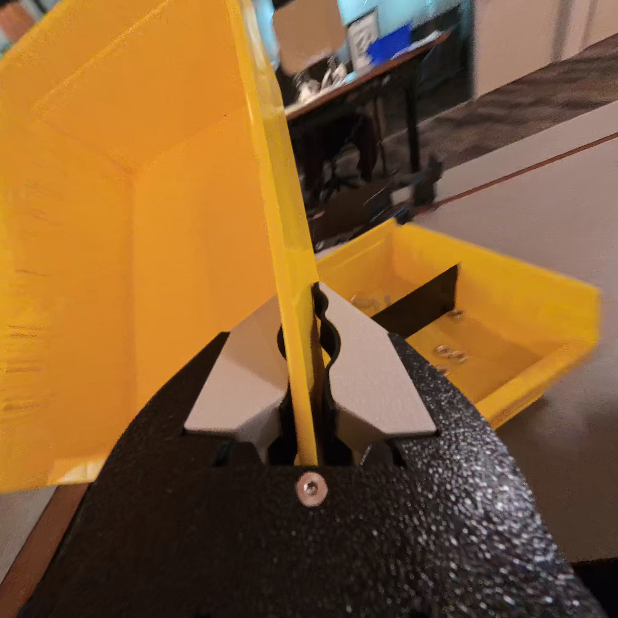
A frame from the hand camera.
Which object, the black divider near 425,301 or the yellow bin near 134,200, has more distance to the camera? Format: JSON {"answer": "black divider"}
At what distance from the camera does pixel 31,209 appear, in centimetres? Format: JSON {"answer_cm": 19.3}
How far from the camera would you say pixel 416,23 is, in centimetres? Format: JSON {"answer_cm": 286.9}
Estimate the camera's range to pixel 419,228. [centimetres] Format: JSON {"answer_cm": 38.4}
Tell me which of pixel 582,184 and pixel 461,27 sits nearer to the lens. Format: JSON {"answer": "pixel 582,184"}
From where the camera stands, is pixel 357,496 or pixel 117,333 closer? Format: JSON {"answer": "pixel 357,496"}
